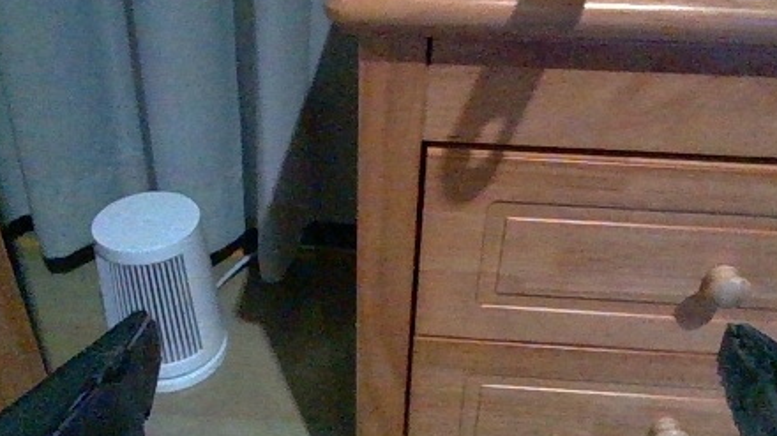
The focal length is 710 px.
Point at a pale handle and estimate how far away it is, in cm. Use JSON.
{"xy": [726, 290], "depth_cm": 42.3}
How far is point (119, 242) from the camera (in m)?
0.73
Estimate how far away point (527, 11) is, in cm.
33.2
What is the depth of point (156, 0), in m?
0.74
